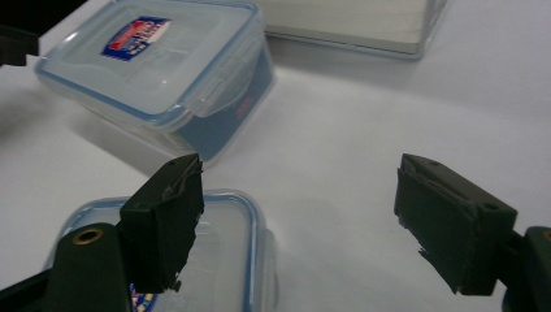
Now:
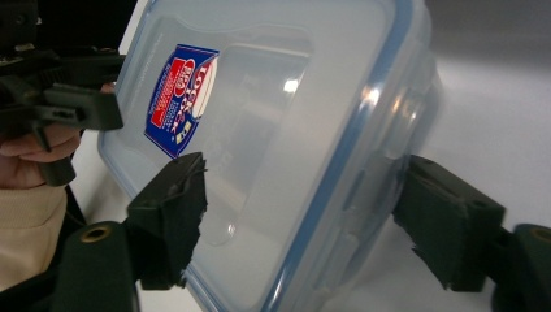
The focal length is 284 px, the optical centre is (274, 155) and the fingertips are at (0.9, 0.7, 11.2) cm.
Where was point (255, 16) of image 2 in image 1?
[193, 10]
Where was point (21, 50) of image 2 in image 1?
out of view
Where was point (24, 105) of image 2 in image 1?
out of view
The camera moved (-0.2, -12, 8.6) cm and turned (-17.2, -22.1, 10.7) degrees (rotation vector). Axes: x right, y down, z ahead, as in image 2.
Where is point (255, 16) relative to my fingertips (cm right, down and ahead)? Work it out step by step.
Same point in image 1: (193, 10)
Lens distortion: small
Without the rotation = (193, 10) rotated by (17.2, 22.1, -10.7) degrees = (261, -96)
Parallax in y = -96 - 16 = -112 px
Pixels from centre = -96 - 155 = -251 px
Depth = (focal length × move down - pixels from centre × move ahead) / parallax = (284 × (-12) - (-251) × 8.6) / (-112) = (-3408 - (-2158.6)) / (-112) = -1249.4 / (-112) = 11.2 cm
Right of the camera = (x - centre x) × depth / focal length = (255 - 274) × 11.2 / 284 = -0.7 cm
Down from the camera = (y - centre y) × depth / focal length = (16 - 155) × 11.2 / 284 = -5.5 cm
From the fingertips = (right, down, depth) - fingertips = (-0.7, -5.5, 11.2) - (0.9, 0.7, 11.2) = (-1.6, -6.2, 0.0) cm
Would closing now pinch that exact spot? no
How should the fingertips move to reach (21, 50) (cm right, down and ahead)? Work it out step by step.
Same point in image 1: out of view, so can't triangulate
Depth by eye ≈ 21.1 cm
Right of the camera ≈ -19.0 cm
Down from the camera ≈ -7.9 cm
From the fingertips = (right, down, depth) - fingertips = (-19.0, -7.9, 21.1) - (0.9, 0.7, 11.2) = (-19.9, -8.6, 9.9) cm
Would closing now pinch that exact spot? no
